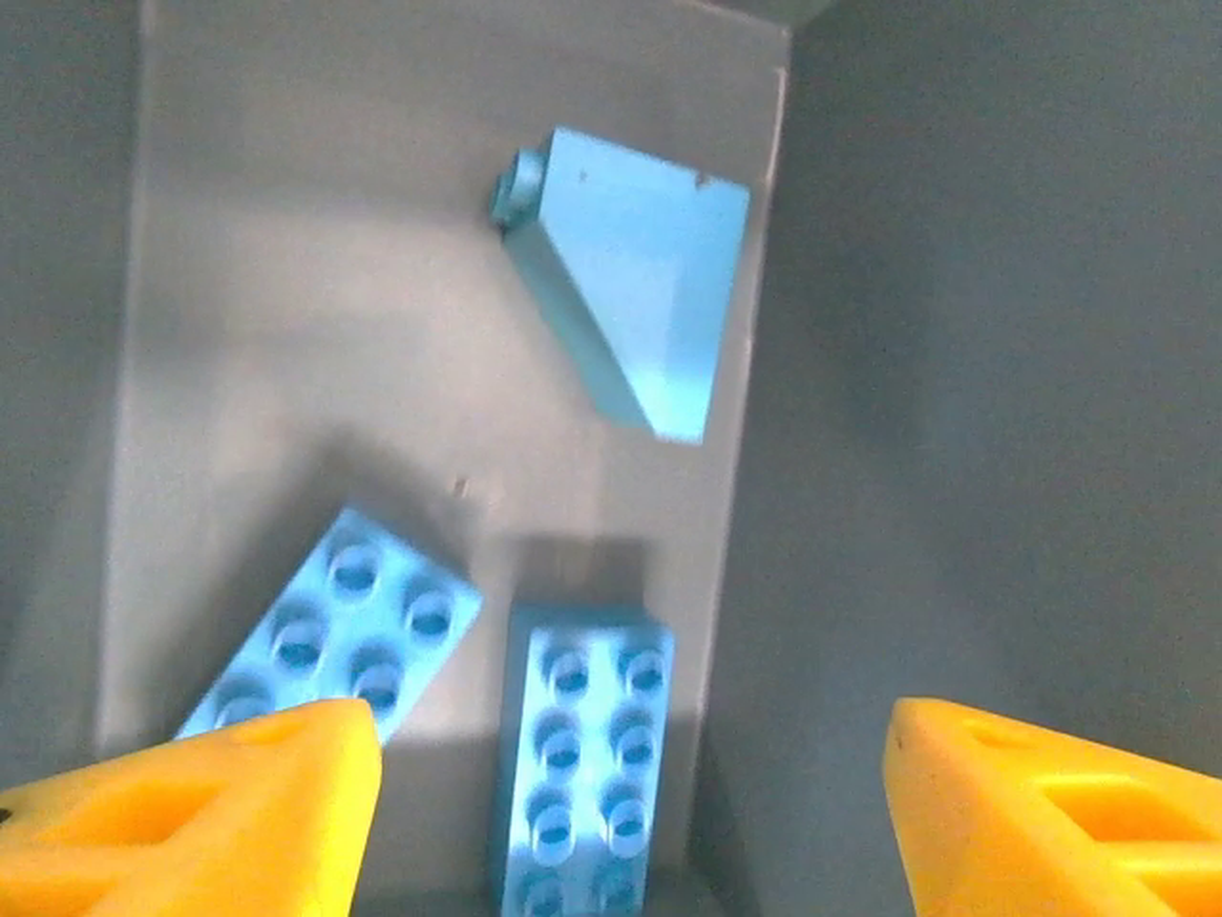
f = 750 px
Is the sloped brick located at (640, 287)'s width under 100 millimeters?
yes
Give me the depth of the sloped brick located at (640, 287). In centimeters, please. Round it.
13 centimeters
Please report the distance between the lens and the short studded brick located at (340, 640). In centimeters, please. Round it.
14 centimeters
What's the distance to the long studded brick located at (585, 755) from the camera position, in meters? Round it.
0.15 meters
